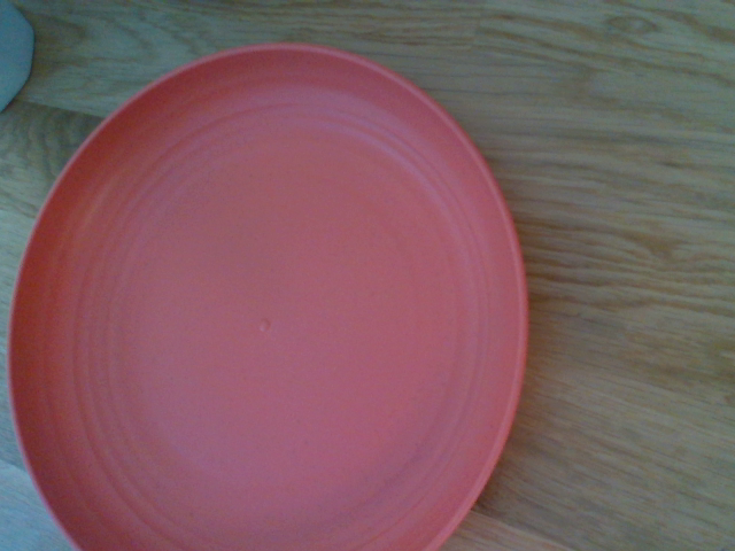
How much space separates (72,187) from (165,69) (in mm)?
66

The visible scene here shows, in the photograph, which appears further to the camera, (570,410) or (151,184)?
(151,184)

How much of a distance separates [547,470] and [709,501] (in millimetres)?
47

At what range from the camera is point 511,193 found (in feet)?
0.790

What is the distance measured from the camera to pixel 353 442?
24.0 centimetres

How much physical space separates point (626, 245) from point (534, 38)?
80 millimetres

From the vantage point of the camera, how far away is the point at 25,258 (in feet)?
0.885

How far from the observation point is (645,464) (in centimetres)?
21.4

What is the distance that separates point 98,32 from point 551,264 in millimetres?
226

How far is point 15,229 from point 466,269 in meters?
0.208

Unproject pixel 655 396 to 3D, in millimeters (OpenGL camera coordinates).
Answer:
(88, -39, -216)

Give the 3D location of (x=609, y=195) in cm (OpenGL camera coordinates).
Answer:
(7.9, 2.4, -23.0)

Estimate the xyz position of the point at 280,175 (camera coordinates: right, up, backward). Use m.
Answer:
(-0.034, 0.036, -0.265)

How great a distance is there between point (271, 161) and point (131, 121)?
0.056 m

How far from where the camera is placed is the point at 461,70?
10.00 inches

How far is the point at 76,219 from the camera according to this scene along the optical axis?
0.909ft

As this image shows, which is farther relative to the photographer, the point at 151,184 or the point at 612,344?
the point at 151,184

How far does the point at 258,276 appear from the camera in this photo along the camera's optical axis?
26.2 centimetres

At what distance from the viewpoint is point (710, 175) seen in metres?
0.220

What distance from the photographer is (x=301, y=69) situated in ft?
0.825

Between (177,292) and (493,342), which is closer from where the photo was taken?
(493,342)
